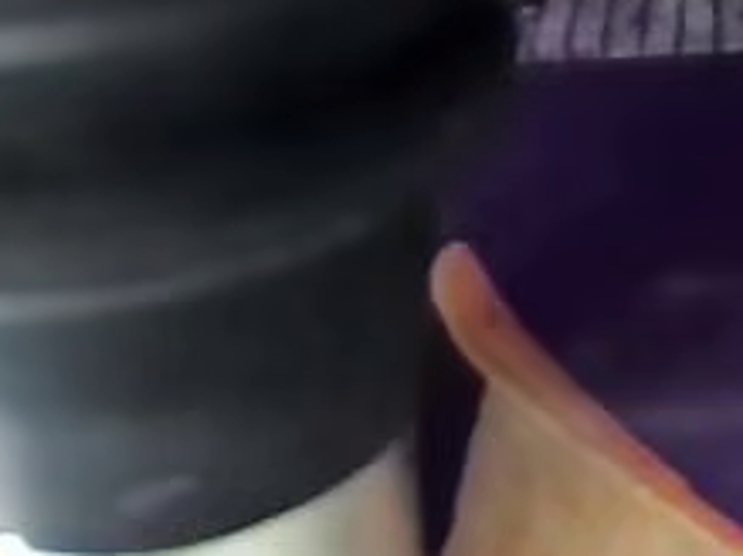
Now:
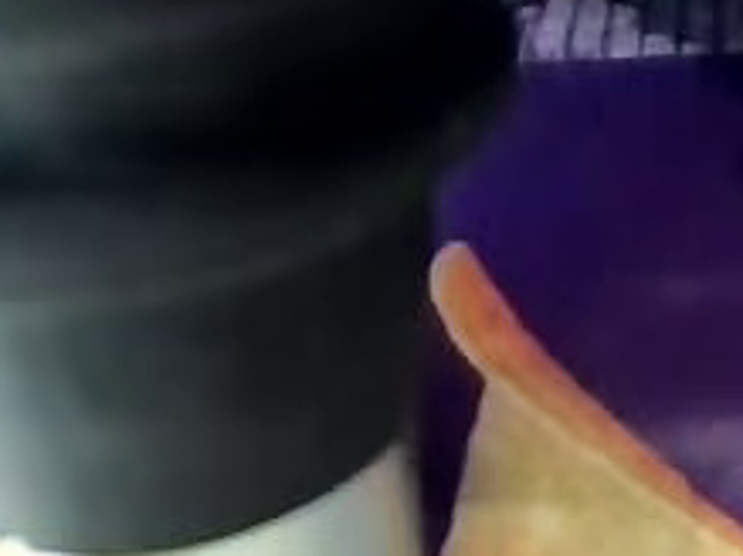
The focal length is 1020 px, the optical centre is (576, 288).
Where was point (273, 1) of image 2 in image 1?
on the gripper
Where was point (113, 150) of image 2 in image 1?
on the gripper
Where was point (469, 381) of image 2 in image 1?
moved
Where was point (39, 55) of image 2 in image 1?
on the gripper
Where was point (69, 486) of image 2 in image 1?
on the gripper
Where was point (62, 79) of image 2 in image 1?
on the gripper
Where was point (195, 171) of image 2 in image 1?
on the gripper
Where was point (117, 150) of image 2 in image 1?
on the gripper
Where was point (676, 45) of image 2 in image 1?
on the gripper
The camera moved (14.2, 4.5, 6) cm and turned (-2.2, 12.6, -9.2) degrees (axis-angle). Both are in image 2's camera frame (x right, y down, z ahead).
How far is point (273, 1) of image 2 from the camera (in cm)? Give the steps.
Same point in image 1: it moves with the camera, so can't triangulate
Depth by eye ≈ 4.9 cm
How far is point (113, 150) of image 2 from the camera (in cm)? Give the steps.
Same point in image 1: it moves with the camera, so can't triangulate
Depth by eye ≈ 4.9 cm
